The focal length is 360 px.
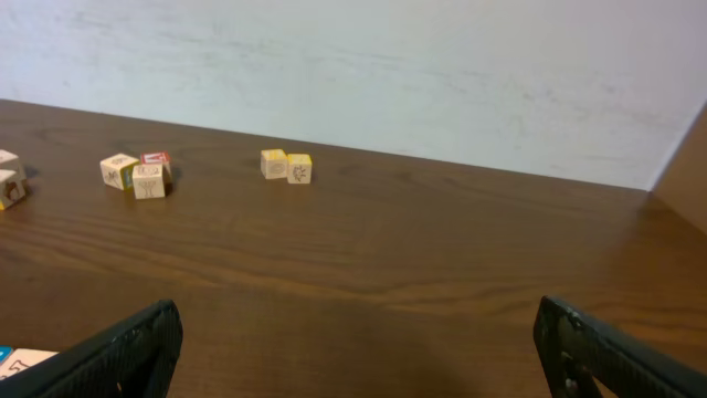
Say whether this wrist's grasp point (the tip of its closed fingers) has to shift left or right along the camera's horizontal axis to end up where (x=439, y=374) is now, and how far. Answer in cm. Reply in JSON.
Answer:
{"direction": "right", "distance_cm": 6.7}

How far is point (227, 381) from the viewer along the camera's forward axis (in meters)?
0.242

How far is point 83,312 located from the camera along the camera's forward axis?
0.890 feet

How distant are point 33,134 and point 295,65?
1.242 ft

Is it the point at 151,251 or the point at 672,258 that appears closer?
the point at 151,251

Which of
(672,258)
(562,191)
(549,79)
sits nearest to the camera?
(672,258)

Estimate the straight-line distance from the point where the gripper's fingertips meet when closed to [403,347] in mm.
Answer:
211

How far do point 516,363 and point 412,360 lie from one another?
0.086 metres

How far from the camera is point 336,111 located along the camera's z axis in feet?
1.879

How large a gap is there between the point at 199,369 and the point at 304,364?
0.072 metres

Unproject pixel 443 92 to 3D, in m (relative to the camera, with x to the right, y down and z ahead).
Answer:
(0.143, -0.162, 0.550)

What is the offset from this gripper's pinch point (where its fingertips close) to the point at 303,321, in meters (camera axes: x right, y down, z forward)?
(-0.038, 0.066, 0.198)

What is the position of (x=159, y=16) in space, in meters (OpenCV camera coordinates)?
(-0.276, -0.263, 0.514)

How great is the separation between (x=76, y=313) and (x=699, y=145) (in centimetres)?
80.7

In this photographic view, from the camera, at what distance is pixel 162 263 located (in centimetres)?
32.6

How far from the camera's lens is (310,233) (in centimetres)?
39.1

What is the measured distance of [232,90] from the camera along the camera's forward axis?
0.564m

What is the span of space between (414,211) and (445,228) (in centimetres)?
4.5

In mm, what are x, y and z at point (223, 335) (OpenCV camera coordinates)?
(-96, 105, 271)

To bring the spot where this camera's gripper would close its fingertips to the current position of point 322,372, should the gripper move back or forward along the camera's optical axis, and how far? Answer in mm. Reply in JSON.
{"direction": "forward", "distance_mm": 162}

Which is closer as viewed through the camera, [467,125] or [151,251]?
[151,251]

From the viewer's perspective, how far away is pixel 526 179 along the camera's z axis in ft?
1.935

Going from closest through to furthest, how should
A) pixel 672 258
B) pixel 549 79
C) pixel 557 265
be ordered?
pixel 557 265 → pixel 672 258 → pixel 549 79

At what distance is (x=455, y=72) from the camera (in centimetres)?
53.5

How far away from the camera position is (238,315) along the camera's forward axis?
28.8 centimetres

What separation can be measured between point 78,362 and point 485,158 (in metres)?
0.613

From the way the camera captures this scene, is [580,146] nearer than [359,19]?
No
